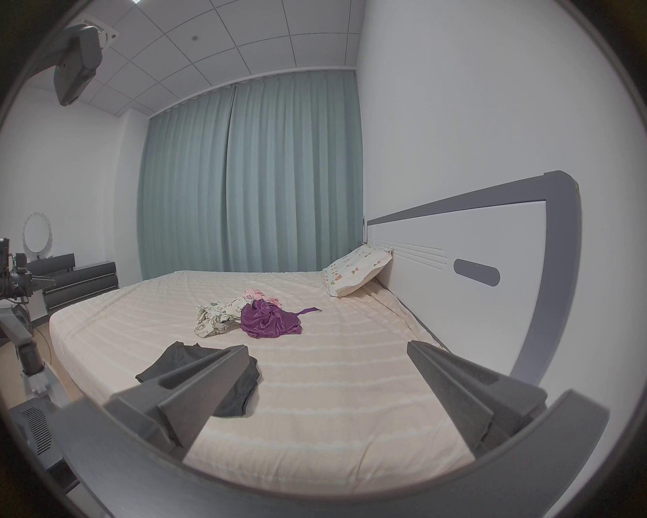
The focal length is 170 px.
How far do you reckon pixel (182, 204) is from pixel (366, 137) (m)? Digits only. 2.320
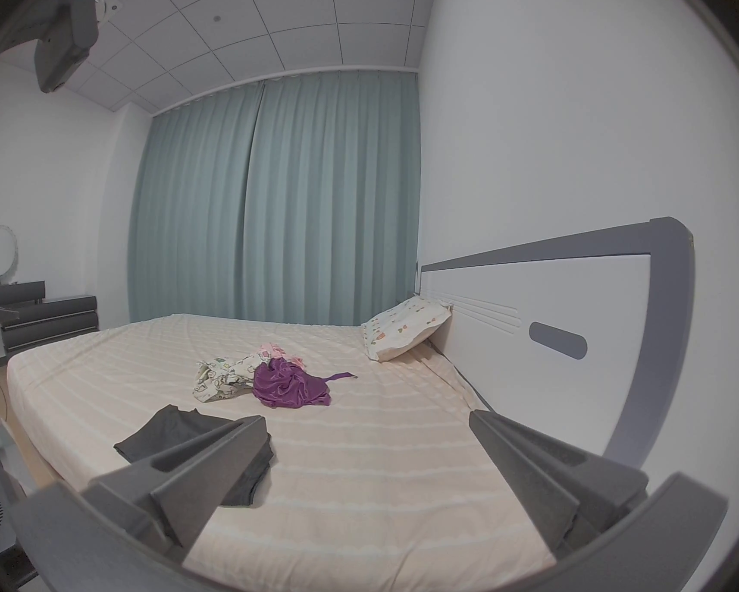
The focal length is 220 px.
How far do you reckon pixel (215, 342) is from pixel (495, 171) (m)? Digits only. 1.407
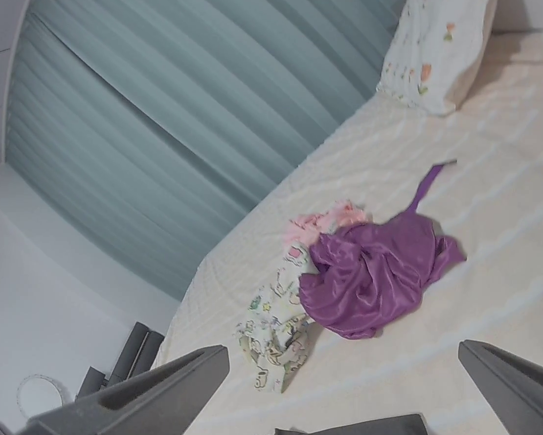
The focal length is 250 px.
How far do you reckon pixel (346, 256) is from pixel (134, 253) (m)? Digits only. 2.684
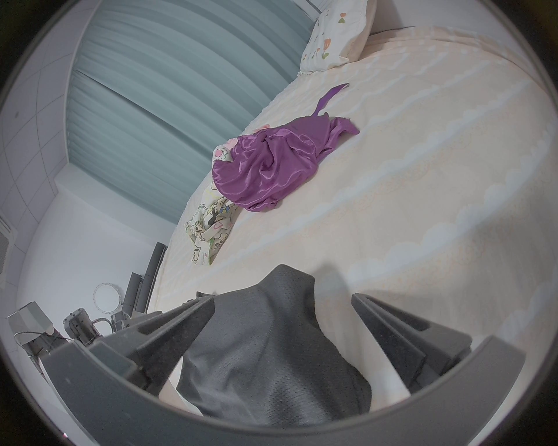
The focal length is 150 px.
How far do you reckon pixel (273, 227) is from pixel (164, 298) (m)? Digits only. 0.736
